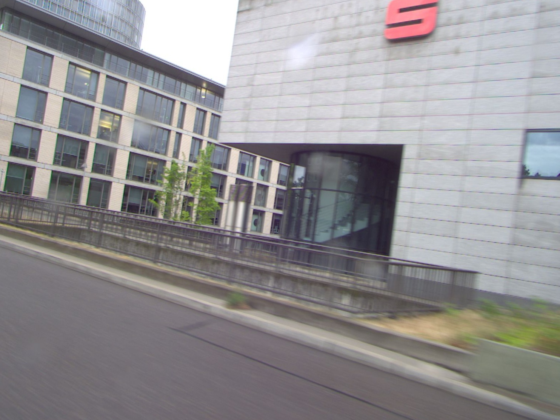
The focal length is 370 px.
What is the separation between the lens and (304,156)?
18439 millimetres

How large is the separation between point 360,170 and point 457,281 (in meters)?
8.29

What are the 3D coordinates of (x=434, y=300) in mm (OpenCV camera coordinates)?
(3151, 1797, 7887)

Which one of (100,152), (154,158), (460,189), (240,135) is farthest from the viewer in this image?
(154,158)

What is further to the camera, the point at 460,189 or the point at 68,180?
the point at 68,180

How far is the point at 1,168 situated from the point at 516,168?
39.9 m

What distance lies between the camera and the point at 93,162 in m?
39.0

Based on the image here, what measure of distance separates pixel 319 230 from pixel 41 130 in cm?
3215

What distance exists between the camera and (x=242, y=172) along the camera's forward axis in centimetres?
5421

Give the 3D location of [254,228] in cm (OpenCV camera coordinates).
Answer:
(-386, 261, 5541)

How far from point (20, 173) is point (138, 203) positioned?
40.0 ft

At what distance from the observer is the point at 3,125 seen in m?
33.4

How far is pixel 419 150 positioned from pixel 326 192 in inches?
204

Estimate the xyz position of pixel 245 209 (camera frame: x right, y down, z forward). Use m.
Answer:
(-2.08, -0.02, 21.80)

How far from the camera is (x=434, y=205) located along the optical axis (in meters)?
13.3

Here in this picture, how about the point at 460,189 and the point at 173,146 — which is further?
the point at 173,146

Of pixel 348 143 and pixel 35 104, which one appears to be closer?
pixel 348 143

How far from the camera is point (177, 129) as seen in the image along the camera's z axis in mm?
45230

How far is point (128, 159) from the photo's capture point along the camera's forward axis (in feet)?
136

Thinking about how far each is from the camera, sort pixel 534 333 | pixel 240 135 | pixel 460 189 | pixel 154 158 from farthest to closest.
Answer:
1. pixel 154 158
2. pixel 240 135
3. pixel 460 189
4. pixel 534 333

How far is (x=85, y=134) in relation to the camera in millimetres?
40706

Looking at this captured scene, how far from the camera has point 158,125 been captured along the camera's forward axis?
43565 millimetres

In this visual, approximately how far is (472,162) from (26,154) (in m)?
43.5
